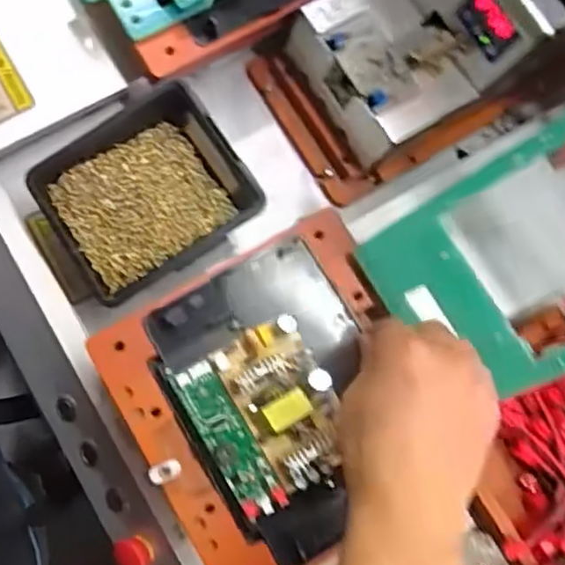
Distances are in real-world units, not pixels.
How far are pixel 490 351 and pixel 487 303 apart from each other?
0.03 metres

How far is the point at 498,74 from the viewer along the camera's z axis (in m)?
0.48

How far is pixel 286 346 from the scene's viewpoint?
0.44 m

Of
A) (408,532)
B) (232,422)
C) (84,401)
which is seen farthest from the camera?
(84,401)

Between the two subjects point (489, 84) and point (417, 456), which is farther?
point (489, 84)

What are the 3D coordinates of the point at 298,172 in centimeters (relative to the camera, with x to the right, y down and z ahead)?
(0.9, -8.8, 54.9)

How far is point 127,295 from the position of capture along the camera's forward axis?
1.522 ft

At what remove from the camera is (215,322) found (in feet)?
1.46

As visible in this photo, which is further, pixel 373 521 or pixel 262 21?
pixel 262 21

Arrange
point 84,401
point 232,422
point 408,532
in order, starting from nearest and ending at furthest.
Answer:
point 408,532, point 232,422, point 84,401

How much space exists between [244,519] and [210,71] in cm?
35.6

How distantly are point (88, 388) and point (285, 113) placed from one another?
27.0 cm

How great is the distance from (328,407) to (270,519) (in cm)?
8.0

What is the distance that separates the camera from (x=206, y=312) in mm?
443

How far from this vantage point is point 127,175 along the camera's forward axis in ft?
1.59

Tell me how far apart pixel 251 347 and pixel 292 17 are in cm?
25.0

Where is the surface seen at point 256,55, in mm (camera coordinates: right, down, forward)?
(-25, -187, 556)

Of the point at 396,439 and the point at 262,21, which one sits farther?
the point at 262,21

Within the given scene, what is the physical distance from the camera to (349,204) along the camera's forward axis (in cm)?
55.2

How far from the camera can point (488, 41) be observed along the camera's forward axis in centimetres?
47.8

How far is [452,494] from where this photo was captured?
350mm

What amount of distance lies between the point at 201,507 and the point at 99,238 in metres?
0.20

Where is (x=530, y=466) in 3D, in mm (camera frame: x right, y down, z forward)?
(170, 132, 514)
